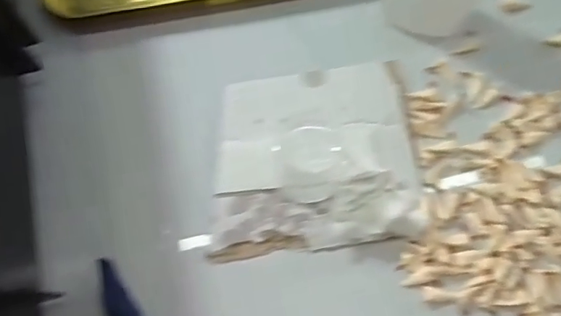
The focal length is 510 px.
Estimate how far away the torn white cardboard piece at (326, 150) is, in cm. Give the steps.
Opposite edges: (214, 175), (417, 175)
Actual span ≈ 9.6 cm
Apparent span = 417 − 214 = 203 px
Distance from the camera = focal length × actual span / apparent span = 510 × 9.6 / 203 = 24.1 cm
